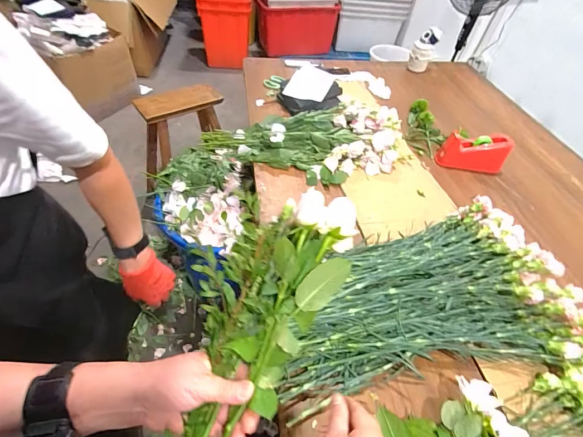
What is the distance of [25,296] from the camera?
18.28 inches

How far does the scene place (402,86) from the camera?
1645mm

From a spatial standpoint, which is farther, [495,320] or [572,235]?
[572,235]

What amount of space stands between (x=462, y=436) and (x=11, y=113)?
0.74 meters

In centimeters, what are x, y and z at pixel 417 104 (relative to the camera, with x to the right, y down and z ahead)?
(53.0, -47.9, 135.5)

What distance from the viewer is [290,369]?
562mm

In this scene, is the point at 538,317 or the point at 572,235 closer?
the point at 538,317

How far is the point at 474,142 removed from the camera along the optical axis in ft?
3.50

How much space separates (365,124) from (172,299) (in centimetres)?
115.7

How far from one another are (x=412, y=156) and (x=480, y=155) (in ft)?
0.73

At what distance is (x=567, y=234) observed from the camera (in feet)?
3.21

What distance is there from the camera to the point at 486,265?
697mm

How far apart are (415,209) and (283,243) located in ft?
2.25

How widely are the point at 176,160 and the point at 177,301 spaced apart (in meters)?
0.68

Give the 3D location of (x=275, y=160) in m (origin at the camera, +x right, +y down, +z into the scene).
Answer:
(-0.054, -0.185, 1.007)

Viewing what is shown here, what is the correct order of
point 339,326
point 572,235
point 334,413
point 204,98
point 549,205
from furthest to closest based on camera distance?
point 204,98 → point 549,205 → point 572,235 → point 339,326 → point 334,413

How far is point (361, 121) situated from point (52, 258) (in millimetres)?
930

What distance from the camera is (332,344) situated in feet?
1.86

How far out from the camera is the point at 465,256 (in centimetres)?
70.7

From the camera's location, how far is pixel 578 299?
64.1cm

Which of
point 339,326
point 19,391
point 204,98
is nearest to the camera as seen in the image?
point 19,391

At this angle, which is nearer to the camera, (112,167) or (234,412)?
(234,412)

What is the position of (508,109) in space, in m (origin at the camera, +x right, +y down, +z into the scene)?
(0.992, -0.498, 1.489)
